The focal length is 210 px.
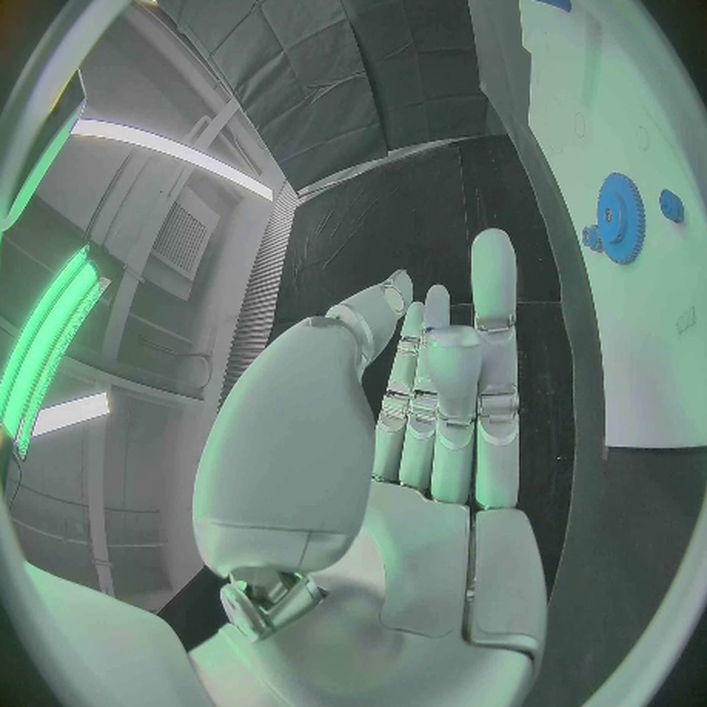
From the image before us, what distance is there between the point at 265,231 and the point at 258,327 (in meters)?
0.708

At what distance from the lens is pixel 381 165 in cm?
103.0

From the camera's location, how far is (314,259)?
3.509ft

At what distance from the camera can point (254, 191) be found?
146.4cm

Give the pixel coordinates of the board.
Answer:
(639,361)

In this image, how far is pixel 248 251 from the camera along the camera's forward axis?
1.538 meters

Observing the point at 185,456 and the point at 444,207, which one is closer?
the point at 444,207

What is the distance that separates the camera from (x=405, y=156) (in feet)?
3.160

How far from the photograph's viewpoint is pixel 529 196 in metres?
0.599

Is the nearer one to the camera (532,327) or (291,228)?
(532,327)

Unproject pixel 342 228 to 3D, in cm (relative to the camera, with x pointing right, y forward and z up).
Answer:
(-5.9, 102.9, 52.5)

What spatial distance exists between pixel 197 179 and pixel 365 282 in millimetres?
1955

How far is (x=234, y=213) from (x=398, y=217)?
6.365ft

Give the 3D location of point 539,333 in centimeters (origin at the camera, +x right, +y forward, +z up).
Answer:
(63.2, 54.1, 6.0)

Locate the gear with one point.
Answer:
(621, 219)

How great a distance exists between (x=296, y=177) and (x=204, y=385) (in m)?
1.383

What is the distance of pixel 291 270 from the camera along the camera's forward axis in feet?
3.758

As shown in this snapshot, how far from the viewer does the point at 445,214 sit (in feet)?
2.524
